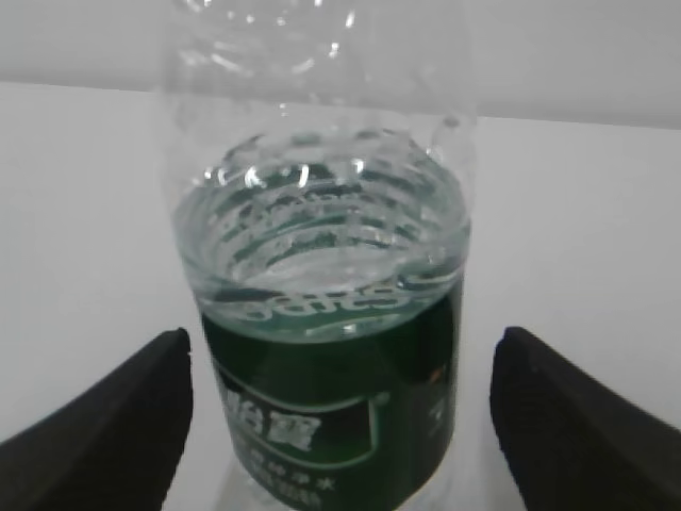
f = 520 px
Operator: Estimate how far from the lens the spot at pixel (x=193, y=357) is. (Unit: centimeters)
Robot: 19.6 cm
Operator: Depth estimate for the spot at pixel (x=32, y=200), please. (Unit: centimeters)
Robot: 29.2 cm
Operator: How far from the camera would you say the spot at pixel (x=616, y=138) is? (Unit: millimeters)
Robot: 328 mm
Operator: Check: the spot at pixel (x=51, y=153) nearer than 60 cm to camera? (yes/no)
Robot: yes
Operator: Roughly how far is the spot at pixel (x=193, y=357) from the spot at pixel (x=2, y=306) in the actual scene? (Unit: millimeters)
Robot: 93 mm
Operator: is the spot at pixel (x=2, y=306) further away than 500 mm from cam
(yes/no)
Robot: no
